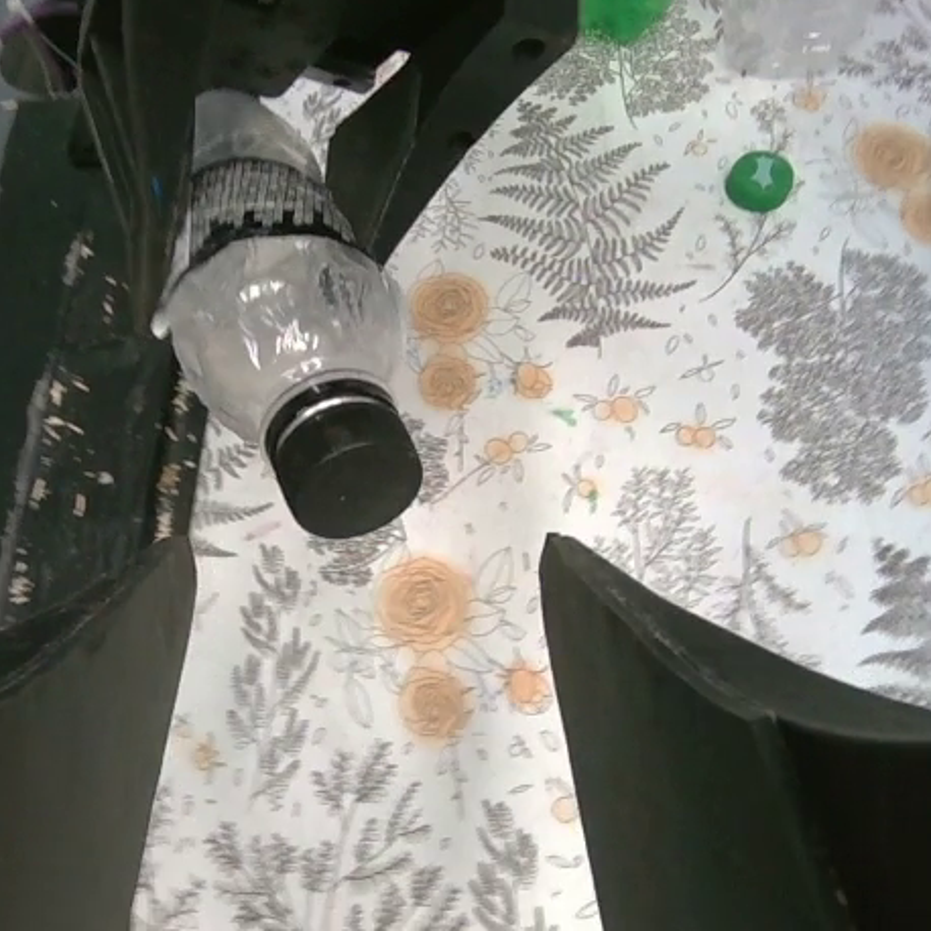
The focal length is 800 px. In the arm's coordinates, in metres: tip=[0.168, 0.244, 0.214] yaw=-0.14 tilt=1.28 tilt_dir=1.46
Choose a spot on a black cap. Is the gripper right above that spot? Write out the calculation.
Black cap: pixel (340, 448)
Going straight down, the gripper lands at: (417, 689)
Gap right in the image ≈ -0.006 m
Gap up in the image ≈ 0.021 m
Image right, in the arm's axes = (cos(yaw), sin(yaw)) = (cos(-0.14), sin(-0.14)) = (0.990, -0.140)
Image up, in the arm's axes = (-sin(yaw), cos(yaw)) = (0.140, 0.990)
Move = gap right × image right + gap up × image up = -0.006 × (0.990, -0.140) + 0.021 × (0.140, 0.990) = (-0.003, 0.022) m
Goal = tip + move = (0.168, 0.244) + (-0.003, 0.022) = (0.165, 0.266) m
Distance to move = √((-0.003)² + 0.022²) = 0.022 m
Lined up (within 0.02 m)? 0.022 ≥ 0.02, so no
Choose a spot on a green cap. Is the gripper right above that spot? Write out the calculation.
Green cap: pixel (761, 179)
Going straight down, the gripper lands at: (417, 689)
Gap right in the image ≈ 0.172 m
Gap up in the image ≈ 0.235 m
Image right, in the arm's axes = (cos(yaw), sin(yaw)) = (cos(-0.14), sin(-0.14)) = (0.990, -0.140)
Image up, in the arm's axes = (-sin(yaw), cos(yaw)) = (0.140, 0.990)
Move = gap right × image right + gap up × image up = 0.172 × (0.990, -0.140) + 0.235 × (0.140, 0.990) = (0.203, 0.209) m
Goal = tip + move = (0.168, 0.244) + (0.203, 0.209) = (0.371, 0.453) m
Distance to move = √(0.203² + 0.209²) = 0.291 m
Lined up (within 0.02 m)? 0.291 ≥ 0.02, so no
